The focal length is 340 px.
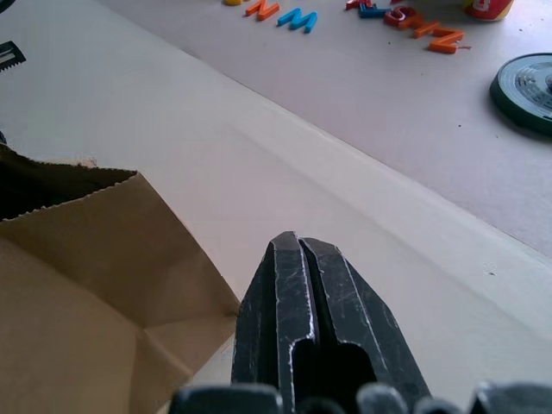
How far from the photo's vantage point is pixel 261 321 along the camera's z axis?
0.062 m

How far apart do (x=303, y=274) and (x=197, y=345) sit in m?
0.131

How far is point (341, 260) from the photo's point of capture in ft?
0.250

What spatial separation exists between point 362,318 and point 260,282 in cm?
2.2

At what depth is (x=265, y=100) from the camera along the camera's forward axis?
0.331 meters

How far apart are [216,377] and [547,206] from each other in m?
0.249

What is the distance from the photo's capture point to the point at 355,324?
6.1 cm

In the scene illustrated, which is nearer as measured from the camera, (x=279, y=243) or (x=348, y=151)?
(x=279, y=243)

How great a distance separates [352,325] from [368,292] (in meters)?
0.011

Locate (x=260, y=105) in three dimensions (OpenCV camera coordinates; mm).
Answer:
(-11, -98, 328)

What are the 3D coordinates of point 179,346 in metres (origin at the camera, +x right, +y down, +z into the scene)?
(-0.047, 0.071, 0.172)

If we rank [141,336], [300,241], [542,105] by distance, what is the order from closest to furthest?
[300,241] < [141,336] < [542,105]

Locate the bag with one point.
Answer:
(87, 275)

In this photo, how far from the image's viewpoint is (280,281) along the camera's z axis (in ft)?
0.222

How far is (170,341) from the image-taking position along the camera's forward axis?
0.171 meters

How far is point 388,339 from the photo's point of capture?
61mm

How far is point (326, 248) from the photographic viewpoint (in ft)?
0.263
